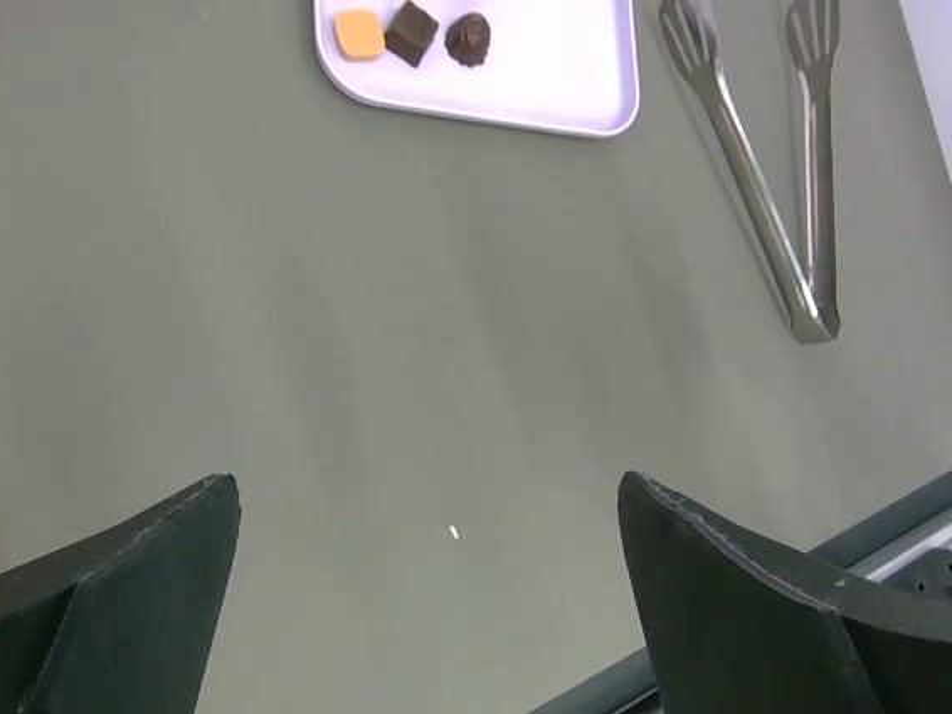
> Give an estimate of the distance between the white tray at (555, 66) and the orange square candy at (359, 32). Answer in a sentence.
The 3D distance between the white tray at (555, 66) and the orange square candy at (359, 32) comes to 138 millimeters.
